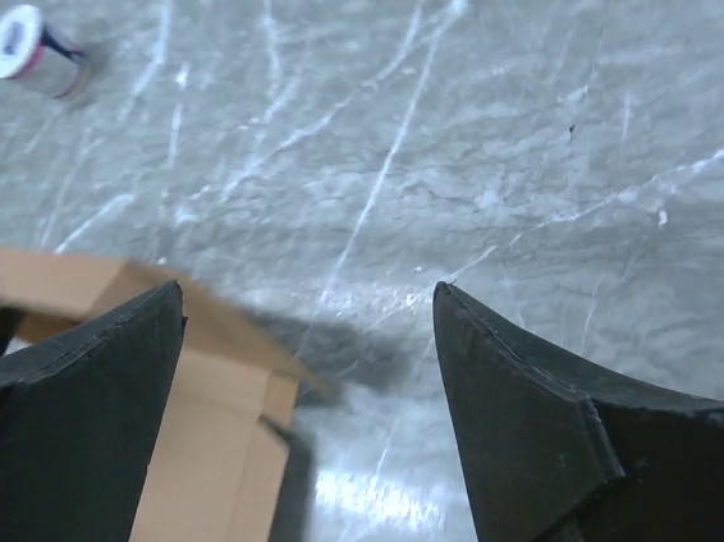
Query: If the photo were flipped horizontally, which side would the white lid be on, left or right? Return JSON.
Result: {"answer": "right"}
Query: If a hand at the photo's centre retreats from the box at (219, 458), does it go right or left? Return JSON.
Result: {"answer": "right"}
